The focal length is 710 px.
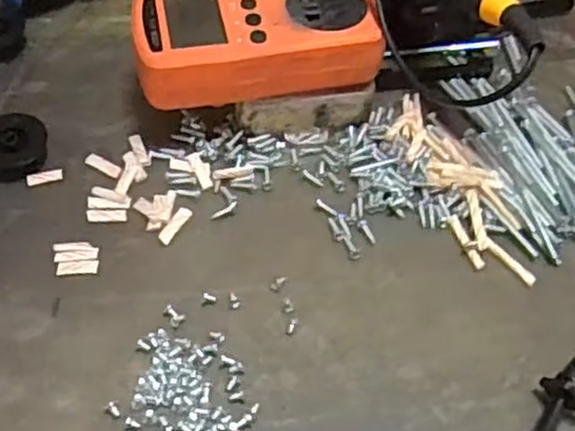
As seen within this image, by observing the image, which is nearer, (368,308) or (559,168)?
(368,308)

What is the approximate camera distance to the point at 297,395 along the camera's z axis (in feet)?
1.024

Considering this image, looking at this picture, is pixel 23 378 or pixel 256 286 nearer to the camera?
pixel 23 378

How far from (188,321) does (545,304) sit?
0.170 meters

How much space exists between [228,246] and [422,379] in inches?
4.37

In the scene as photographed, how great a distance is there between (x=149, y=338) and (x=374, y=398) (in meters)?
0.102

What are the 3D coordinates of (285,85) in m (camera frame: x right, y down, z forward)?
(-0.001, -0.067, 0.367)

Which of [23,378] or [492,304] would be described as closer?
[23,378]

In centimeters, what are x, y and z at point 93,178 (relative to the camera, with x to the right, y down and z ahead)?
(-10.4, -2.0, 37.4)

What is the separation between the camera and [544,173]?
396 millimetres

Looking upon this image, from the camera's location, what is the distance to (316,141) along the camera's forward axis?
1.317 feet

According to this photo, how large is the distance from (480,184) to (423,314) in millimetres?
81

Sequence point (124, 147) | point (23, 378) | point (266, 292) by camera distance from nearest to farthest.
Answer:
1. point (23, 378)
2. point (266, 292)
3. point (124, 147)

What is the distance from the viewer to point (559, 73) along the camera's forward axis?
17.98 inches

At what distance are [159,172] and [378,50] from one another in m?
0.131

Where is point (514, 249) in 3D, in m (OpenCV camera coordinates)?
(0.114, 0.017, 0.369)

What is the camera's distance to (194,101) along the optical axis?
359 mm

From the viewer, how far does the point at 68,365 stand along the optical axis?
0.312 m

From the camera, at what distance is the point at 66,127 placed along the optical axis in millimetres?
392

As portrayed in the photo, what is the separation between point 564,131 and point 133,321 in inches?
10.38

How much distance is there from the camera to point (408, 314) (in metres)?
0.343

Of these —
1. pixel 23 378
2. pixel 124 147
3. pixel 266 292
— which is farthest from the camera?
pixel 124 147

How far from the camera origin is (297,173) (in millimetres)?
387
